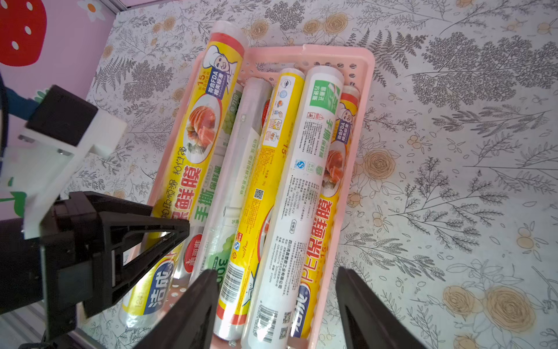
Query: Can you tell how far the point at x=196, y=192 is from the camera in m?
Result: 0.219
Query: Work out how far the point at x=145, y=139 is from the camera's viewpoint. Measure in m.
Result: 0.427
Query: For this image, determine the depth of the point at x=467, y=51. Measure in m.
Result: 0.263
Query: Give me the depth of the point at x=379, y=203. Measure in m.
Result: 0.258
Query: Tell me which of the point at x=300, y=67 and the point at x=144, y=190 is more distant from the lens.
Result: point at x=144, y=190
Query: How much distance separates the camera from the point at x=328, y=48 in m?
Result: 0.239
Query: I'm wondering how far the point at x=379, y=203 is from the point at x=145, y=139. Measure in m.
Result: 0.465
